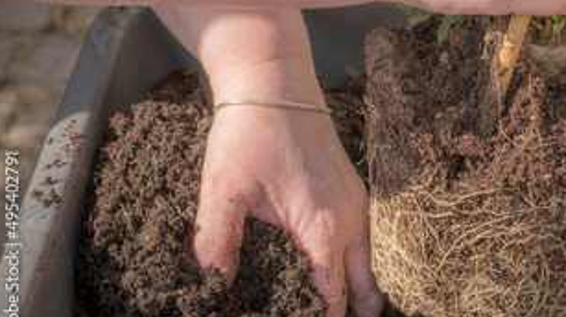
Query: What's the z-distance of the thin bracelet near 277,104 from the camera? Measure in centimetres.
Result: 67.3 cm
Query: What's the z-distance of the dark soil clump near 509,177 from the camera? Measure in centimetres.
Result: 57.7 cm
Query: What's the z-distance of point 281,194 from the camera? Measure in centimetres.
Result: 65.5 cm
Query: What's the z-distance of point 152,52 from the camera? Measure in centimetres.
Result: 74.5 cm
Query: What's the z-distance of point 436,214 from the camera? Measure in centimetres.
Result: 59.6 cm
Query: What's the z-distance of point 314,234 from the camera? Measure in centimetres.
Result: 65.2 cm
